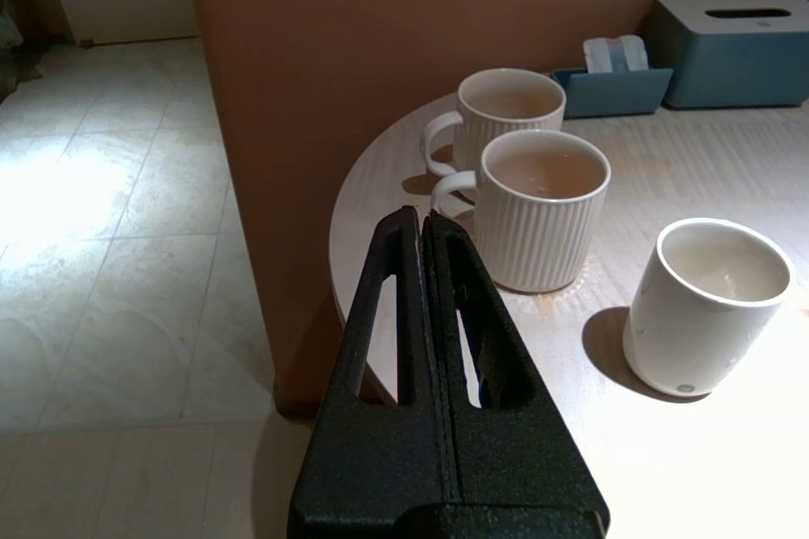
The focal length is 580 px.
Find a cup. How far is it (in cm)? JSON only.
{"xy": [703, 308], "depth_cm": 32.7}
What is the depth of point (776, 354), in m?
0.42
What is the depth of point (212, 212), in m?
1.70
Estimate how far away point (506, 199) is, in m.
0.41
